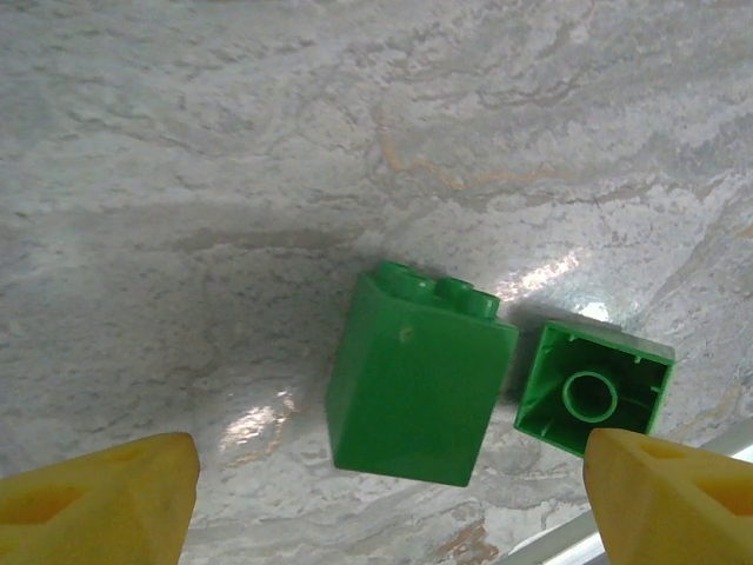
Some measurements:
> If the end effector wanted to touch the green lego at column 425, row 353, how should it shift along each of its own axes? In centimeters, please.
right: 0.7 centimeters, up: 1.8 centimeters and forward: 1.1 centimeters
